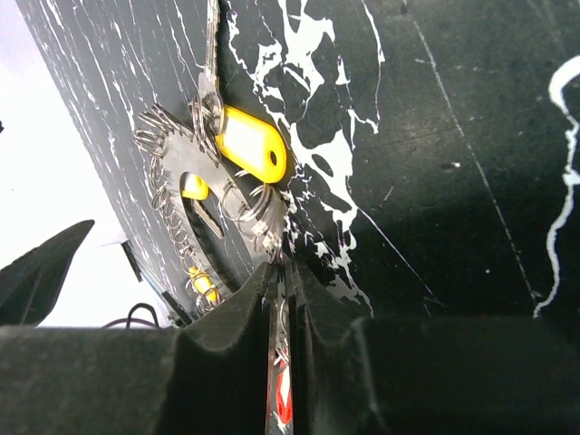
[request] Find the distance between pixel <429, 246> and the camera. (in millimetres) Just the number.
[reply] 91
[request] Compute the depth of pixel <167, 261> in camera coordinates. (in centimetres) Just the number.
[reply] 41.0
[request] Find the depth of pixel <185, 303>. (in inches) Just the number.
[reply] 17.4
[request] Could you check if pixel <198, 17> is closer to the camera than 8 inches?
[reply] yes
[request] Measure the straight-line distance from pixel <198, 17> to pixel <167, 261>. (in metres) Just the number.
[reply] 0.323
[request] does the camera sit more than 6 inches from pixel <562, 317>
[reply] no
